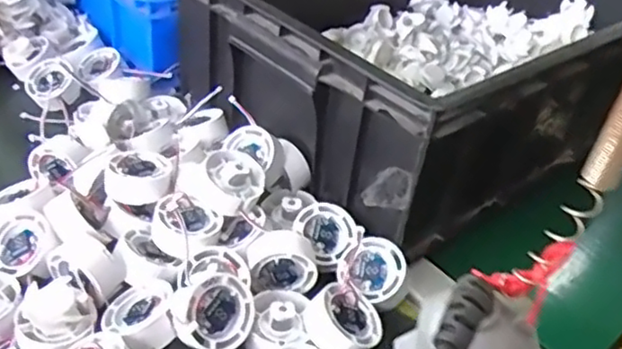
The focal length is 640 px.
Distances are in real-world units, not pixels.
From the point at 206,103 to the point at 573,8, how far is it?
467 mm

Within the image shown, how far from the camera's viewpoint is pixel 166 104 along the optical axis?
2.262ft

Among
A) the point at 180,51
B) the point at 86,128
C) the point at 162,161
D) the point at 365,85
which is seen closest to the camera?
the point at 365,85

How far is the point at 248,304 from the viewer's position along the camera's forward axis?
46.0 cm

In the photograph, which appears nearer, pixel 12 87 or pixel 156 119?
pixel 156 119

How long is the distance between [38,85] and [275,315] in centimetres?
41.6

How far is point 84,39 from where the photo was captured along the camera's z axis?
2.566 feet

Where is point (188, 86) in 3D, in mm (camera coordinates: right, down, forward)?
(-140, -100, 723)

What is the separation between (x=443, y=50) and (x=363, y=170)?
27.4cm

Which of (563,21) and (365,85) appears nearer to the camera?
(365,85)

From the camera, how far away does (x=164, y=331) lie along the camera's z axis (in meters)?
0.444

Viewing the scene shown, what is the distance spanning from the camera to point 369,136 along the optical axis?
1.701ft

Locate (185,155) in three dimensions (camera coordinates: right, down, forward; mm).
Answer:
(-116, -17, 586)

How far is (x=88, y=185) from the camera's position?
55.7cm

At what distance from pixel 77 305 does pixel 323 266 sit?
19.3 centimetres

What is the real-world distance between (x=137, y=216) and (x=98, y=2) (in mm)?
407

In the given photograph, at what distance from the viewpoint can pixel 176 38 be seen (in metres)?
0.703

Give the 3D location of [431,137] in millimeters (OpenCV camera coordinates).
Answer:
(87, -27, 464)

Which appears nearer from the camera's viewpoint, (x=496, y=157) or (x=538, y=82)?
(x=538, y=82)

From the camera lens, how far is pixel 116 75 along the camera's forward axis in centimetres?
71.8

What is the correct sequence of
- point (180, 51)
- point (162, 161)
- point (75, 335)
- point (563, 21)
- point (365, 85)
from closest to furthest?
point (75, 335), point (365, 85), point (162, 161), point (180, 51), point (563, 21)

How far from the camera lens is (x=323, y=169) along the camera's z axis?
0.581m

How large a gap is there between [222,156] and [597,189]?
0.406 meters
